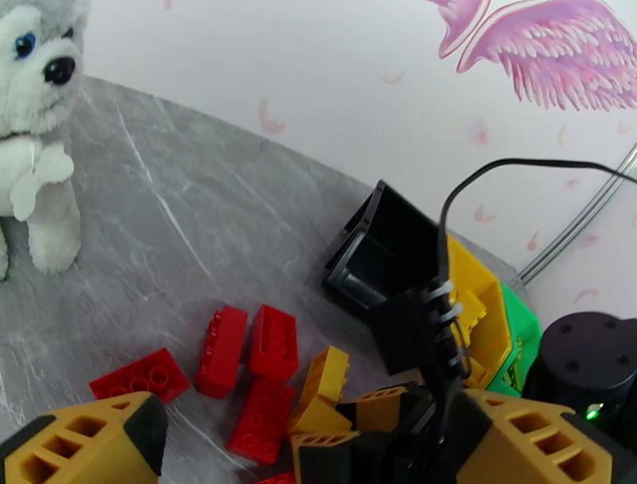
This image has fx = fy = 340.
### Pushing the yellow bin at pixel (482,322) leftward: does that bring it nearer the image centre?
yes

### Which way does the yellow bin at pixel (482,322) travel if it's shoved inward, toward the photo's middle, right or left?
left

